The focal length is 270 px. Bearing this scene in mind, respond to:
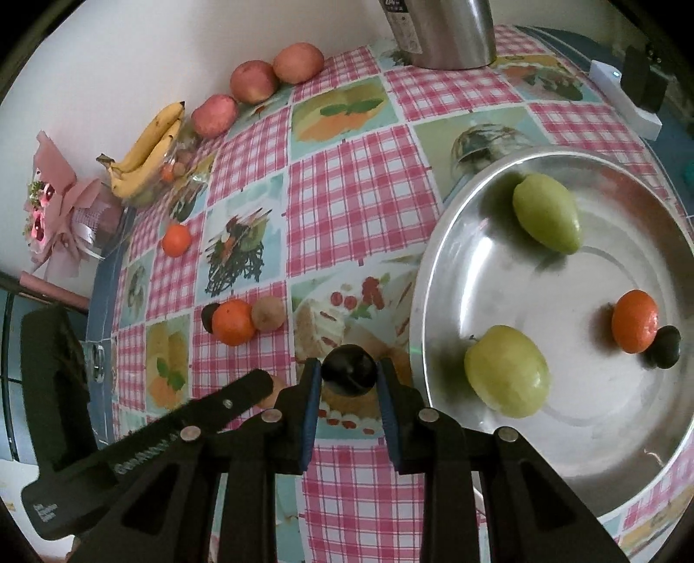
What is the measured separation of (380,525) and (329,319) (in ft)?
0.477

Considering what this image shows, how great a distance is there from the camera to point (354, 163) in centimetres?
20.1

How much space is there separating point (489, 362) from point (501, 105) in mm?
221

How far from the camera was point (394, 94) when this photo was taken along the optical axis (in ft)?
0.676

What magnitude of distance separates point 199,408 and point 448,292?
131 mm

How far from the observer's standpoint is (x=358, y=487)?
0.139 m

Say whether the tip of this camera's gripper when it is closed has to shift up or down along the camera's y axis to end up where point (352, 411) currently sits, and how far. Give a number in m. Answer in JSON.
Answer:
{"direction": "down", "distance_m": 0.034}

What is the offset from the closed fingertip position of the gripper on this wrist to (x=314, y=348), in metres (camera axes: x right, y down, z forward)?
(-0.022, -0.003, 0.047)

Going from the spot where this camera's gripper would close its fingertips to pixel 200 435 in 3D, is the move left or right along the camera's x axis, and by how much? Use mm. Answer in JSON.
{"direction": "left", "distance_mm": 45}

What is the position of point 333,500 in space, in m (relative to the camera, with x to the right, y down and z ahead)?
(-0.009, 0.136, 0.141)

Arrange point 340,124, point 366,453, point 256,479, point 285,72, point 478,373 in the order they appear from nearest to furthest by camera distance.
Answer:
point 256,479
point 478,373
point 366,453
point 340,124
point 285,72

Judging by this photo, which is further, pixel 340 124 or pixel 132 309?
pixel 132 309

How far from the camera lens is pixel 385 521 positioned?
4.87 inches

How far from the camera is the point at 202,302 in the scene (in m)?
0.235

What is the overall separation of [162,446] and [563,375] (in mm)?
194

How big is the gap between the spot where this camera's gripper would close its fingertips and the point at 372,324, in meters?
0.043

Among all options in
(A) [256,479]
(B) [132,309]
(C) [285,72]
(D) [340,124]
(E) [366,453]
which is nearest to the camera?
(A) [256,479]

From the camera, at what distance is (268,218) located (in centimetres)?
22.2

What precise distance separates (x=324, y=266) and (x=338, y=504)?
0.548 ft

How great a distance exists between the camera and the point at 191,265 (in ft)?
0.848

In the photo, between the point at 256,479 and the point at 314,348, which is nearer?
the point at 256,479

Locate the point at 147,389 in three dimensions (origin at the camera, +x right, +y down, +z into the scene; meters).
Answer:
(-0.249, 0.114, 0.251)

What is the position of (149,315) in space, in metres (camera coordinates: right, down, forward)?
(-0.255, 0.022, 0.277)

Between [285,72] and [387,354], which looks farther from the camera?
[285,72]

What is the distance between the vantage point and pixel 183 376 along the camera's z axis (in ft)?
0.733

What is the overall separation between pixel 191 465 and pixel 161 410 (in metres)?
0.260

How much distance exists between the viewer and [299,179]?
0.221 m
